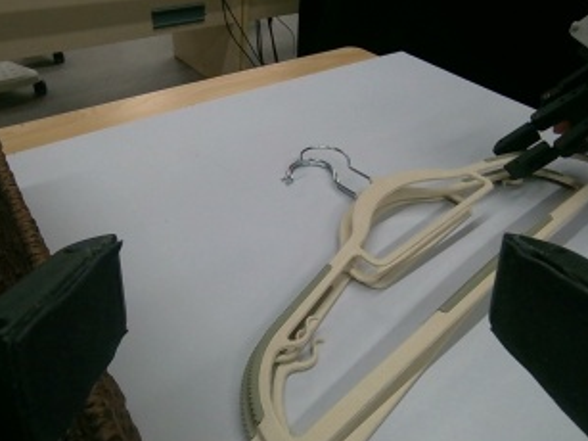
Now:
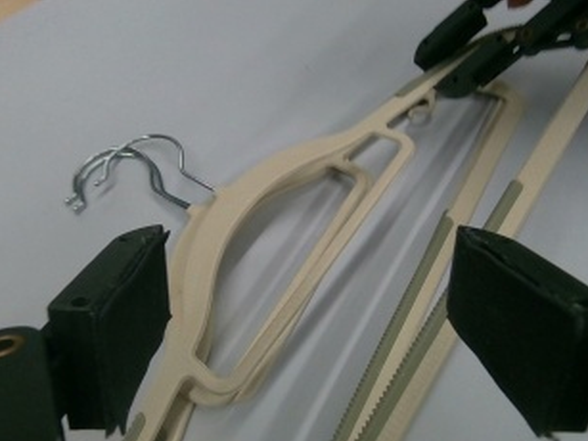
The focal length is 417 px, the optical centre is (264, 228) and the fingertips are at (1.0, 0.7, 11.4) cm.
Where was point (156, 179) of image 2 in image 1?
[334, 175]
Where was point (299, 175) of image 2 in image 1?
[426, 190]
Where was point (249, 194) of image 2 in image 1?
[396, 187]
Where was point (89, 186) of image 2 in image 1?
[295, 174]
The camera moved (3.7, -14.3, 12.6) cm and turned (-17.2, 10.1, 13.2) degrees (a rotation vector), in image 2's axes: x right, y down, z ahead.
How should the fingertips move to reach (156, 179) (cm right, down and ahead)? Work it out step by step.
Same point in image 1: (334, 175)
Lens distortion: small
Without the rotation = (334, 175) rotated by (17.2, -10.1, -13.2) degrees = (233, 33)
Parallax in y = 33 - 179 = -146 px
Pixels from centre = 33 - 228 = -195 px
Depth = (focal length · move down - pixels from centre · move ahead) / parallax = (417 · (-14.3) - (-195) · 12.6) / (-146) = (-5963.1 - (-2457)) / (-146) = -3506.1 / (-146) = 24.0 cm
Right of the camera = (x - centre x) · depth / focal length = (156 - 264) · 24.0 / 417 = -6.2 cm
Down from the camera = (y - centre y) · depth / focal length = (179 - 228) · 24.0 / 417 = -2.8 cm
From the fingertips = (right, down, depth) - fingertips = (-6.2, -2.8, 24.0) - (1.0, 0.7, 11.4) = (-7.2, -3.5, 12.6) cm
Would the fingertips close on that exact spot? no
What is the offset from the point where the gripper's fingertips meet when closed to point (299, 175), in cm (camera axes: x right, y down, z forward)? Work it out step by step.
Same point in image 1: (426, 190)
Lens distortion: small
Without the rotation = (426, 190) rotated by (17.2, -10.1, -13.2) degrees = (328, 32)
Parallax in y = 32 - 175 = -143 px
Pixels from centre = 32 - 228 = -196 px
Depth = (focal length · move down - pixels from centre · move ahead) / parallax = (417 · (-14.3) - (-196) · 12.6) / (-143) = (-5963.1 - (-2469.6)) / (-143) = -3493.5 / (-143) = 24.4 cm
Right of the camera = (x - centre x) · depth / focal length = (299 - 264) · 24.4 / 417 = 2.0 cm
Down from the camera = (y - centre y) · depth / focal length = (175 - 228) · 24.4 / 417 = -3.1 cm
From the fingertips = (right, down, depth) - fingertips = (2.0, -3.1, 24.4) - (1.0, 0.7, 11.4) = (1.0, -3.8, 13.0) cm
Would the fingertips close on that exact spot? no
